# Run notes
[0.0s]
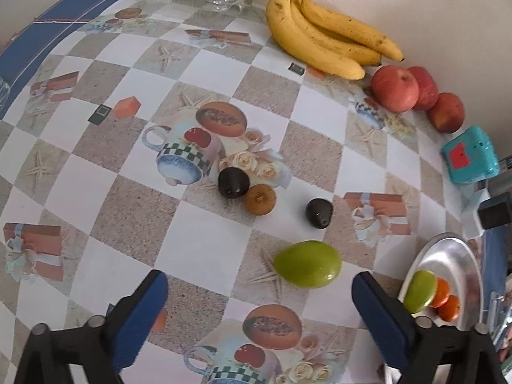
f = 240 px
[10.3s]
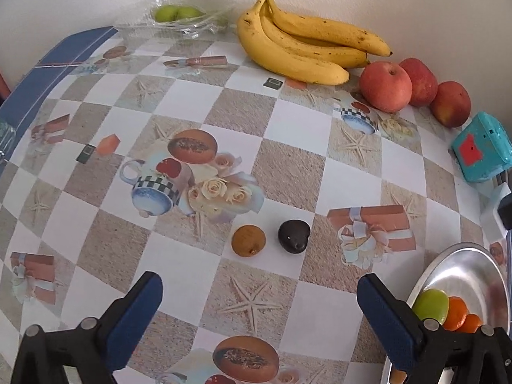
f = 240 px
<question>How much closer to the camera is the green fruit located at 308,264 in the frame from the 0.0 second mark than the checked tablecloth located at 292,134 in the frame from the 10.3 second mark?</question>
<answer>64 mm</answer>
